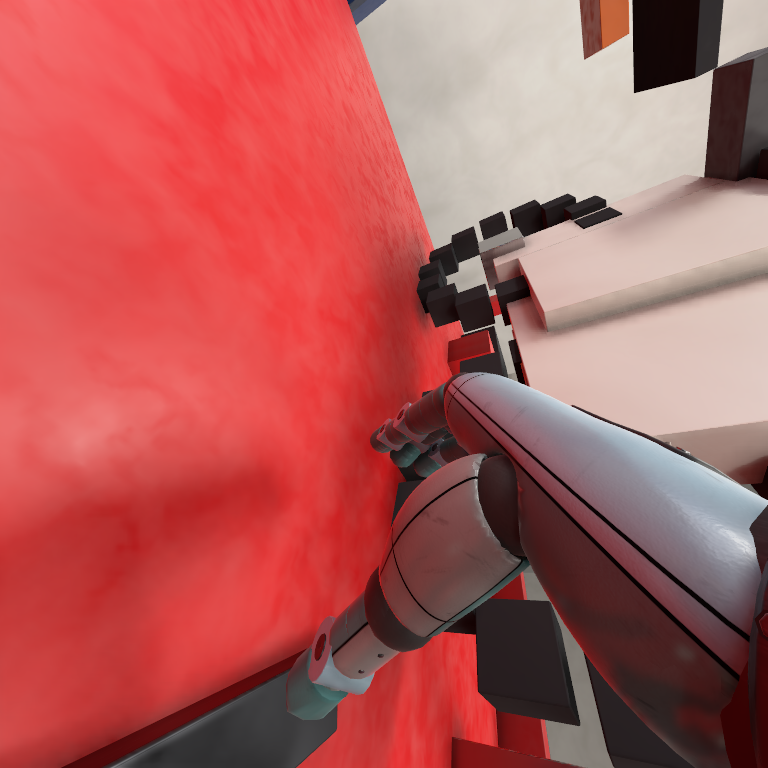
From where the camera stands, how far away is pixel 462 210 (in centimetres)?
294.8

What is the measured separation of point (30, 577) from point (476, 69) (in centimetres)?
344.4

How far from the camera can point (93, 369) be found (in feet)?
0.517

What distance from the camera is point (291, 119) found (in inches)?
16.19

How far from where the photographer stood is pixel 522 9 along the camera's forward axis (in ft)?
7.039

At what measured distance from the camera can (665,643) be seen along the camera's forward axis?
0.045m

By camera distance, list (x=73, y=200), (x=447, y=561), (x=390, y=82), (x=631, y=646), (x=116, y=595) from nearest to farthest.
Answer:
(x=631, y=646)
(x=447, y=561)
(x=116, y=595)
(x=73, y=200)
(x=390, y=82)

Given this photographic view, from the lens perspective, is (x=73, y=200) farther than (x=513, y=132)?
No

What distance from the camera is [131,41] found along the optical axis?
22.2cm

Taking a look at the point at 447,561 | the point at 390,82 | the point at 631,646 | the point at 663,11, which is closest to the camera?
the point at 631,646

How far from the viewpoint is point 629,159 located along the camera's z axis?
98.85 inches

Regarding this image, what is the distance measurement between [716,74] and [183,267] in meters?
0.876

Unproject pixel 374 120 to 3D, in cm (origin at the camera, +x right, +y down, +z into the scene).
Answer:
(-2.6, -70.8, 83.2)

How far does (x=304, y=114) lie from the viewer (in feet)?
1.478

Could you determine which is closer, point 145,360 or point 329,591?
point 145,360

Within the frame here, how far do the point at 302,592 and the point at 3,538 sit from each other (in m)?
0.182

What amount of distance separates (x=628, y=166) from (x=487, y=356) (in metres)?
3.217

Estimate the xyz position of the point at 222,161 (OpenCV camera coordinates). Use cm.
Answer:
(-14.4, -19.8, 27.6)

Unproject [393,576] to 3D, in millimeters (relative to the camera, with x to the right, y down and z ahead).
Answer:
(3, 58, 94)

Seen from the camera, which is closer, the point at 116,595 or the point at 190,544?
the point at 116,595

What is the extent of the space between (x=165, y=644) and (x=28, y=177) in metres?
0.243

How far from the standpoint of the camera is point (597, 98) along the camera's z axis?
2337 millimetres

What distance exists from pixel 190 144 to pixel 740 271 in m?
0.635
